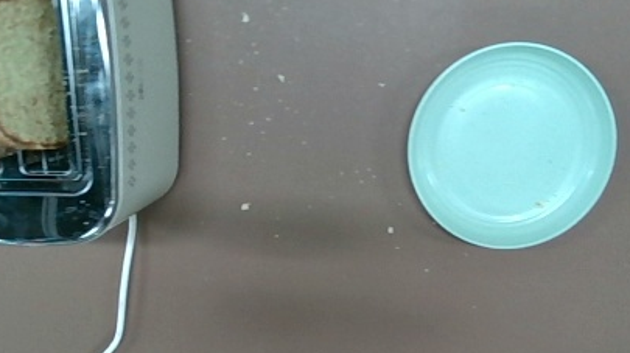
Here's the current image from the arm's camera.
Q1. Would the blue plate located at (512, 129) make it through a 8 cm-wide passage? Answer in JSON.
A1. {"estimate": false}

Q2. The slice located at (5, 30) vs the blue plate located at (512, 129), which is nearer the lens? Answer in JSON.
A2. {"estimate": "slice"}

